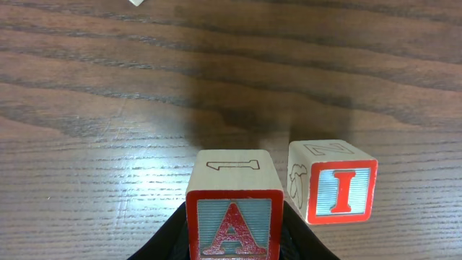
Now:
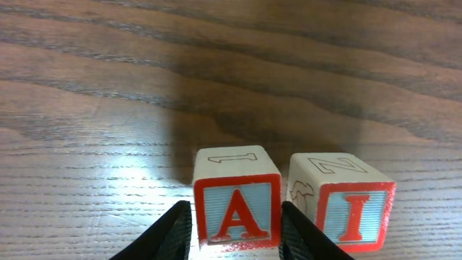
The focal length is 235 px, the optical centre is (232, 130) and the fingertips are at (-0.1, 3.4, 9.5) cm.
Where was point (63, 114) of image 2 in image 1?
[95, 114]
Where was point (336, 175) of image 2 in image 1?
[325, 156]
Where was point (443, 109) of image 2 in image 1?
[425, 97]
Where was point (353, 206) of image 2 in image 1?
[341, 182]
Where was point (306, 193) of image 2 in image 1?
[301, 173]
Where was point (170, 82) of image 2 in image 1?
[182, 84]
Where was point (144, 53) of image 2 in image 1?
[160, 60]
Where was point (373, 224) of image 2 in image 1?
[360, 197]
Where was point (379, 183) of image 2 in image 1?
[363, 161]
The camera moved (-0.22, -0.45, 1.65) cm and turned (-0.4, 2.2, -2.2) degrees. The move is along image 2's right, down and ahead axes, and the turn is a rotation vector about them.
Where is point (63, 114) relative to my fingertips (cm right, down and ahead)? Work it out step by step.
Same point in image 1: (95, 114)
Lens distortion: small
With the camera's turn undone = (95, 114) rotated by (0.4, -2.2, 2.2) degrees = (83, 106)
Parallax in x = 83 - 63 = 20 px
Pixels from centre = 83 - 232 = -149 px
Depth = (focal length × move right - pixels from centre × move ahead) / parallax = (235 × (-0.22) - (-149) × 1.65) / 20 = (-51.7 - (-245.85)) / 20 = 194.15 / 20 = 9.7 cm
Right of the camera = (x - centre x) × depth / focal length = (63 - 232) × 9.7 / 235 = -7.0 cm
Down from the camera = (y - centre y) × depth / focal length = (114 - 130) × 9.7 / 235 = -0.7 cm
Offset = (right, down, depth) - fingertips = (-7.0, -0.7, 9.7) - (-0.1, 3.4, 9.5) = (-6.9, -4.1, 0.2) cm
Between the fingers? no
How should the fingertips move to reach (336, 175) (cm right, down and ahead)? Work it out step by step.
Same point in image 1: (325, 156)
Lens distortion: small
With the camera's turn undone = (325, 156) rotated by (0.4, -2.2, 2.2) degrees = (314, 157)
Parallax in x = 314 - 336 = -22 px
Pixels from centre = 314 - 232 = 82 px
Depth = (focal length × move right - pixels from centre × move ahead) / parallax = (235 × (-0.22) - 82 × 1.65) / (-22) = (-51.7 - 135.3) / (-22) = -187 / (-22) = 8.5 cm
Right of the camera = (x - centre x) × depth / focal length = (336 - 232) × 8.5 / 235 = 3.8 cm
Down from the camera = (y - centre y) × depth / focal length = (175 - 130) × 8.5 / 235 = 1.6 cm
Offset = (right, down, depth) - fingertips = (3.8, 1.6, 8.5) - (-0.1, 3.4, 9.5) = (3.9, -1.8, -1.0) cm
Between the fingers? no
